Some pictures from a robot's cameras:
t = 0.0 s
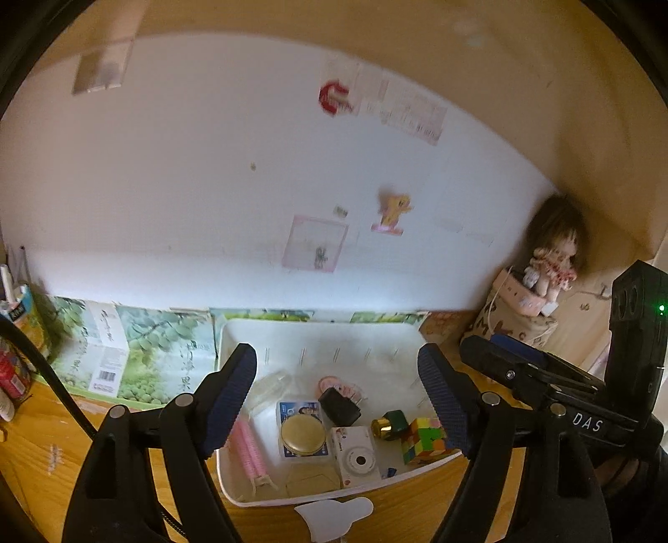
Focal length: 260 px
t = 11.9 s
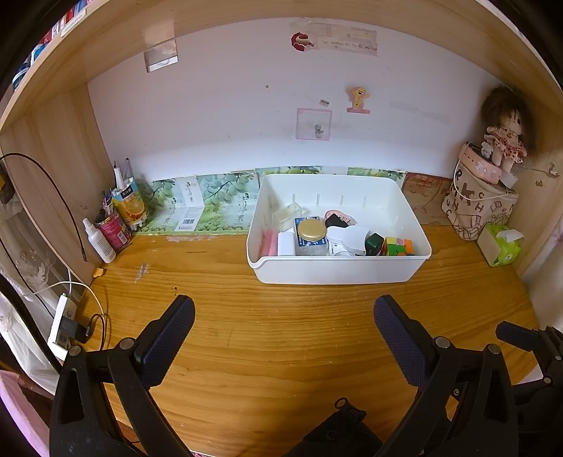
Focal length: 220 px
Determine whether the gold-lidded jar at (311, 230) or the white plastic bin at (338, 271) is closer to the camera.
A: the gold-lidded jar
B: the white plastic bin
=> B
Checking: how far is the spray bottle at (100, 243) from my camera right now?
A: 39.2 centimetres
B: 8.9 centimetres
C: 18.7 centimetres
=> A
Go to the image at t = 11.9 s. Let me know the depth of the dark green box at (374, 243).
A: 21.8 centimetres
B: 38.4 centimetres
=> B
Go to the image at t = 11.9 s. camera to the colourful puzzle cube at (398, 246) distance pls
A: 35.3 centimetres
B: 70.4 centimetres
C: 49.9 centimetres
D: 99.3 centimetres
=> A
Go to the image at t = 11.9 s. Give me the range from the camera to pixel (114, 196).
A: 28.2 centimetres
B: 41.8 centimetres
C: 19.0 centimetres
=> B
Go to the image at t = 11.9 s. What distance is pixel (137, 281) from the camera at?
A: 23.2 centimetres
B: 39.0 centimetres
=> B
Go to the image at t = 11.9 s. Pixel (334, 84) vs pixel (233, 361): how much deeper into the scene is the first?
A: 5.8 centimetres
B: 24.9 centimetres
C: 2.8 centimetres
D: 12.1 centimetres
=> A
